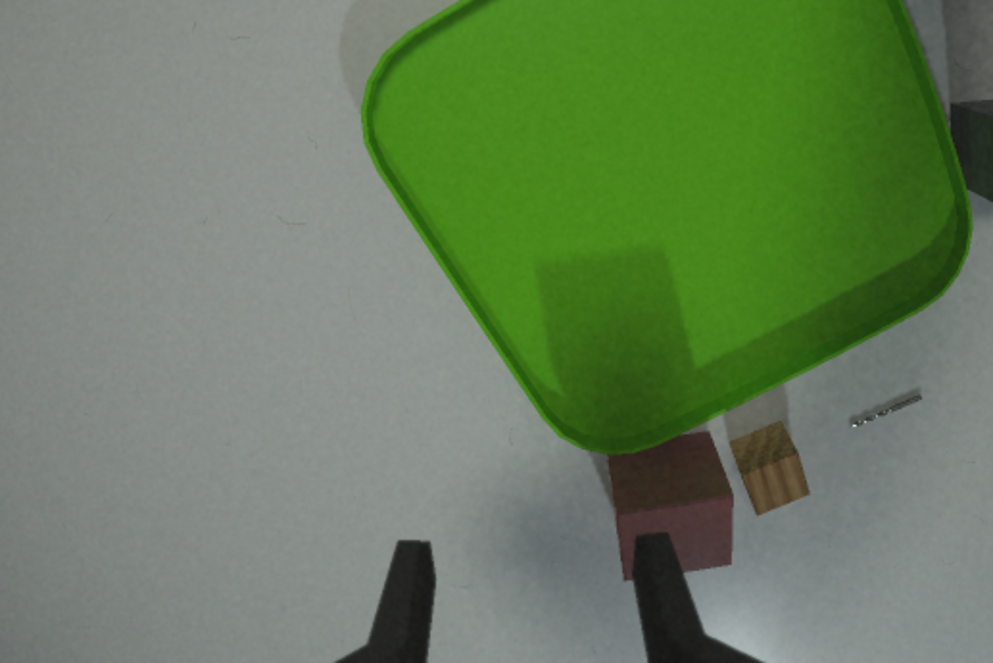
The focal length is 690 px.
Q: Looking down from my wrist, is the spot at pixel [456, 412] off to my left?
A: yes
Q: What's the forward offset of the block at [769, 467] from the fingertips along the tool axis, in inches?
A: 8.0 inches along the approach axis.
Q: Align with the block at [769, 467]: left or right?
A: Right for the block at [769, 467].
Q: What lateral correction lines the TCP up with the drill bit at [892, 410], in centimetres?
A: Close to 23.0 centimetres to the right.
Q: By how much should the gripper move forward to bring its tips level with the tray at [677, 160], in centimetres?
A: 24.0 centimetres ahead.
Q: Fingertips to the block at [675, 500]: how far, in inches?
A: 9.4 inches.
